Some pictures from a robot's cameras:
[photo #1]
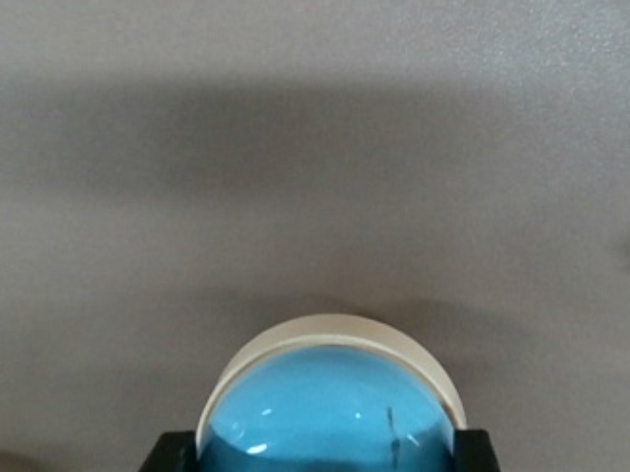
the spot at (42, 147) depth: 20 cm
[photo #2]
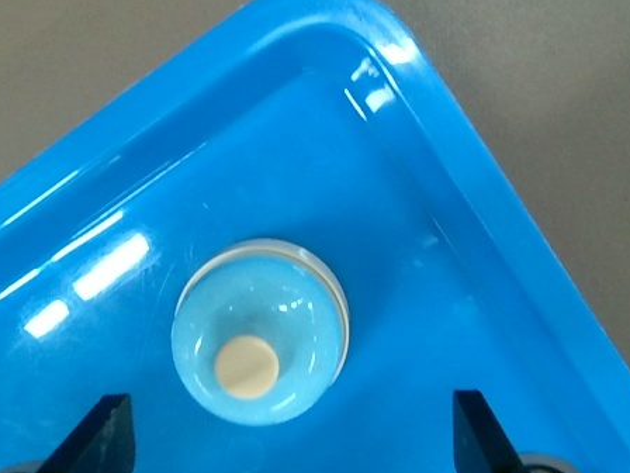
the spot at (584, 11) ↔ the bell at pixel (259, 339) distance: 16 cm
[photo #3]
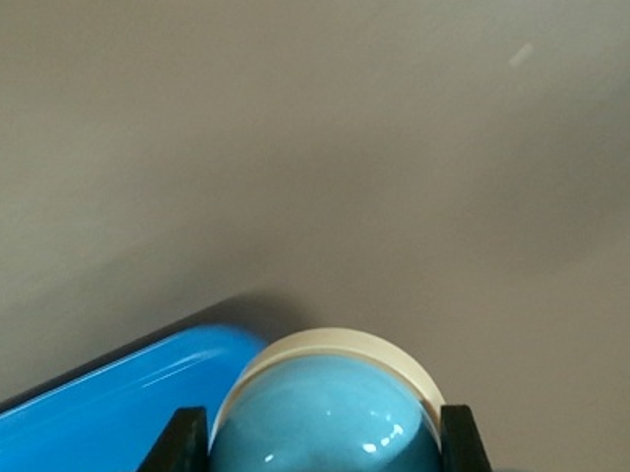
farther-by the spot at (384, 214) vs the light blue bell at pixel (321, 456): 18 cm
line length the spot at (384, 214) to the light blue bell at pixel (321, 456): 19 cm
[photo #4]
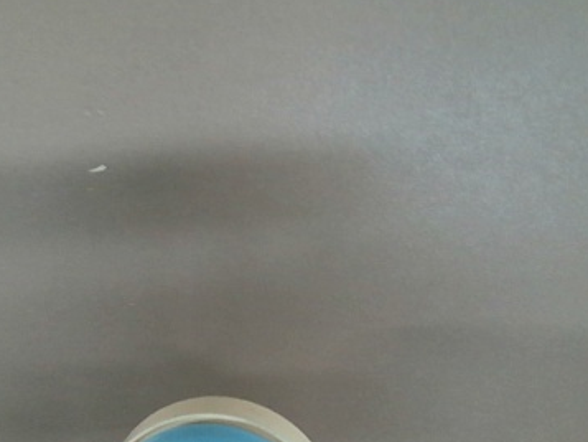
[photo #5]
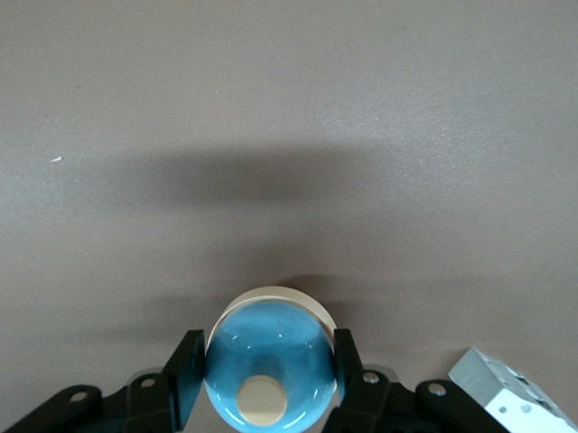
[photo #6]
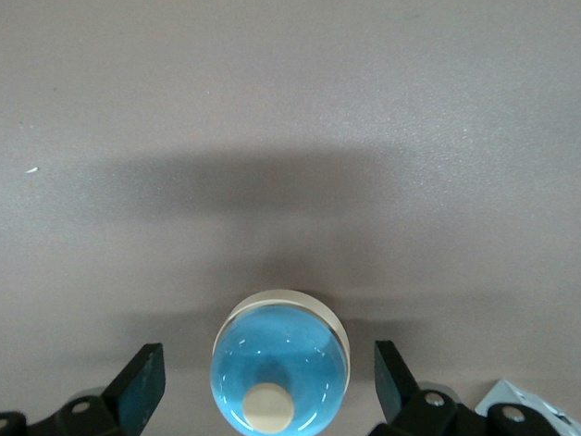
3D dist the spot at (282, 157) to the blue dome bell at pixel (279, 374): 9 cm
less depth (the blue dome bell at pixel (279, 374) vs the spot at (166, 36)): The blue dome bell at pixel (279, 374)
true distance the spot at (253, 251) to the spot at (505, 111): 12 cm
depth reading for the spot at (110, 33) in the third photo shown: 31 cm
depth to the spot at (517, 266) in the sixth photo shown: 15 cm
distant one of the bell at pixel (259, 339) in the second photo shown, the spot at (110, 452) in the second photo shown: The bell at pixel (259, 339) in the second photo shown
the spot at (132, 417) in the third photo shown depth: 35 cm
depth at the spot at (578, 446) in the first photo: 20 cm
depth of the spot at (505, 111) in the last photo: 15 cm
